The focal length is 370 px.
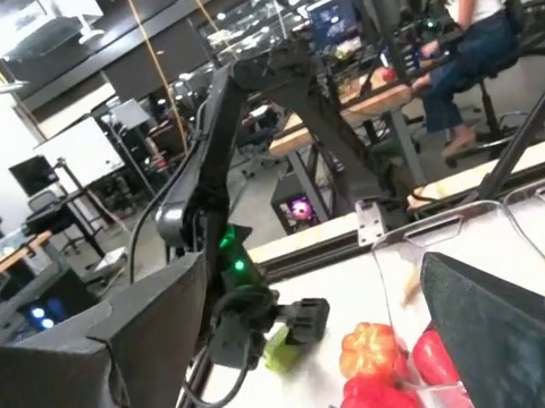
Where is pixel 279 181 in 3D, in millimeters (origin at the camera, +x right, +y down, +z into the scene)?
(52, -152, 2557)

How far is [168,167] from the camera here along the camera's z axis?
14.281 ft

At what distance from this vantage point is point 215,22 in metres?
4.248

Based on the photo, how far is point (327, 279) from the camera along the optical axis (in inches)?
26.31

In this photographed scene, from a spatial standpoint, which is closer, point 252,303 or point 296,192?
point 252,303

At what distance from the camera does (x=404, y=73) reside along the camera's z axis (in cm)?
186.2

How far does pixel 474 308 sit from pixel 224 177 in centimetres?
35.9

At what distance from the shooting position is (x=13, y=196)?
4155 mm

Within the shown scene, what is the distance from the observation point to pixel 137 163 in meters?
4.654

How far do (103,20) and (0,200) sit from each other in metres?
2.336

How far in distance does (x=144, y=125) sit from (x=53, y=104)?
123.9 centimetres

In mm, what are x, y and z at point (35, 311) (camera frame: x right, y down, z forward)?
(-1905, 865, 2960)

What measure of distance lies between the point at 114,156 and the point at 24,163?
1.220 m

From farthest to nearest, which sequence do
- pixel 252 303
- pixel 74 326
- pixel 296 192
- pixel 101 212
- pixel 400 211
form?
pixel 101 212, pixel 296 192, pixel 400 211, pixel 252 303, pixel 74 326

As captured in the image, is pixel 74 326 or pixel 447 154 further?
pixel 447 154

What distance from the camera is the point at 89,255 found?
4.427m

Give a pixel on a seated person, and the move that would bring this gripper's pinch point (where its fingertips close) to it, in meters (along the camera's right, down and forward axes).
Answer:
[480,45], offset (1.163, -0.913, 1.933)

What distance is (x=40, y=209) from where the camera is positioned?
11.976 feet
